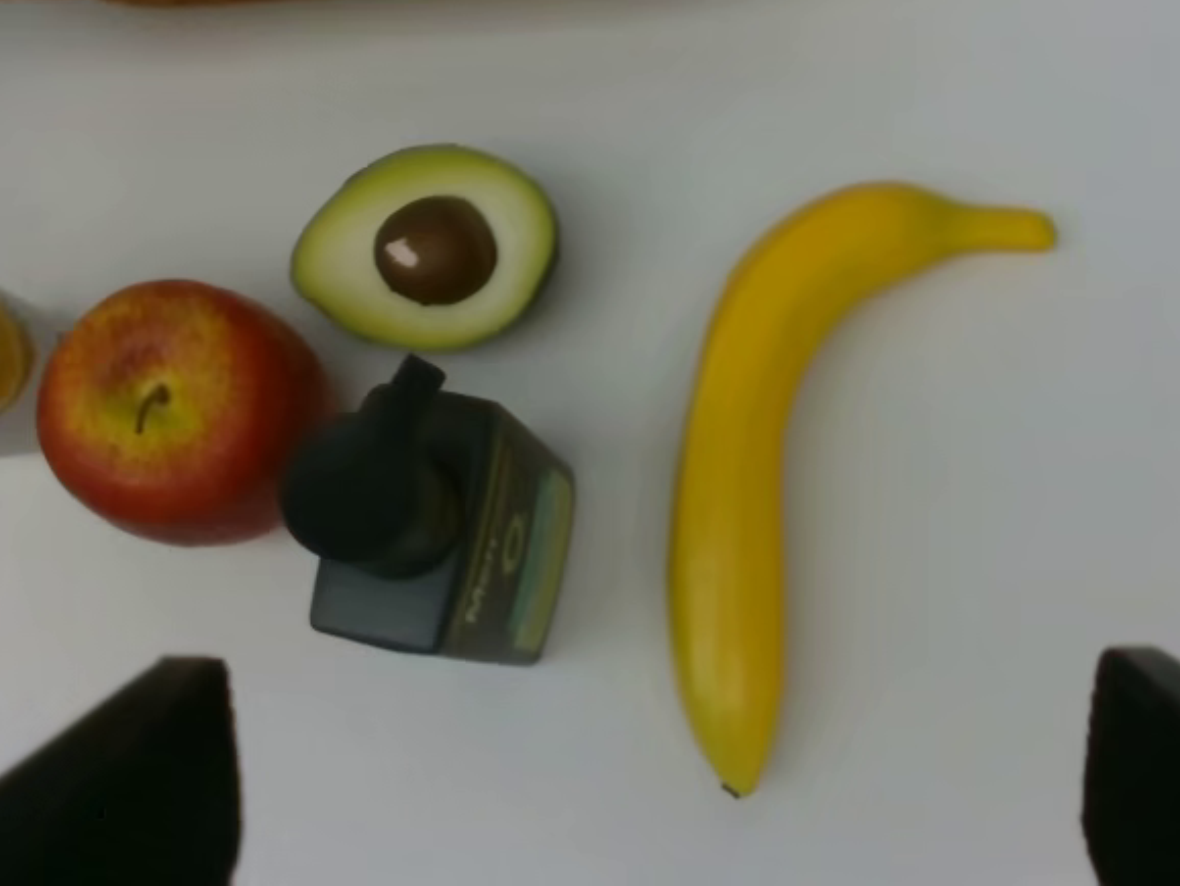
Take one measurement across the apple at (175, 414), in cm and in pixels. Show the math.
Physical span ≈ 7.6 cm
Endpoints: (122, 528), (234, 292)
Span in the image = √((234 - 122)² + (528 - 292)²) = 261 px
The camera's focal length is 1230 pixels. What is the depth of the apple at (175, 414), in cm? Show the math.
Depth = focal length · physical span / span in the image = 1230 · 7.6 / 261 = 35.8 cm
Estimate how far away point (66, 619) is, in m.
0.414
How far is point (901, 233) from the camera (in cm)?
37.4
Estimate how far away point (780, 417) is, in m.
0.365
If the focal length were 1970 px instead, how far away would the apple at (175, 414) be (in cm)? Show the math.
Depth = focal length · physical span / span in the image = 1970 · 7.6 / 261 = 57.4 cm
